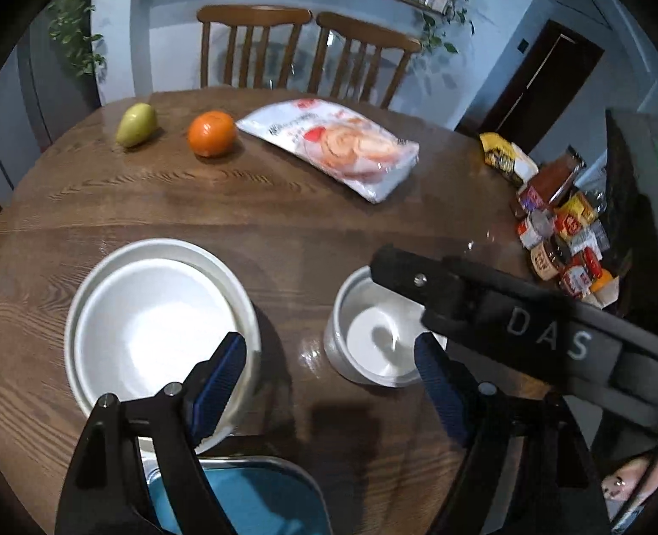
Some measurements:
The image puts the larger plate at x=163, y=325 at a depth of 153 millimeters.
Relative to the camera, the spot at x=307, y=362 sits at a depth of 195 millimeters.
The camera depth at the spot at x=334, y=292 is 231 millimeters.
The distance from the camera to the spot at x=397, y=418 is 187 millimeters.
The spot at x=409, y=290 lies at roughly 102 millimeters from the camera.
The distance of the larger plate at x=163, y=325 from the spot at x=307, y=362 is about 113 millimeters.
